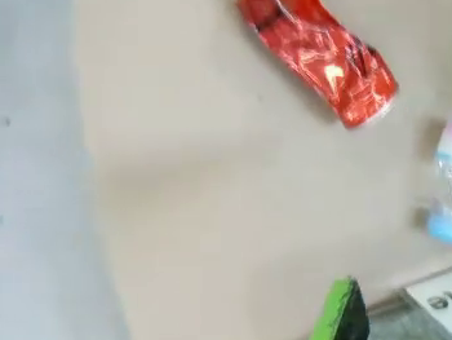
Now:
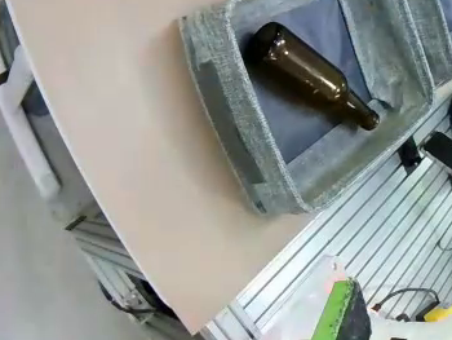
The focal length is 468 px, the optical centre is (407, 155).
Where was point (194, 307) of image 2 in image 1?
out of view
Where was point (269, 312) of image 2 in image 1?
out of view
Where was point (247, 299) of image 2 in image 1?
out of view
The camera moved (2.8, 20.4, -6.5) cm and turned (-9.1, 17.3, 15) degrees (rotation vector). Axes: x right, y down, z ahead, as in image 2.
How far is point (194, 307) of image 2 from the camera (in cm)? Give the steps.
Same point in image 1: out of view, so can't triangulate
Estimated depth ≈ 39.6 cm
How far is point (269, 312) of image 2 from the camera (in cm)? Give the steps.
Same point in image 1: out of view, so can't triangulate
Estimated depth ≈ 62.5 cm
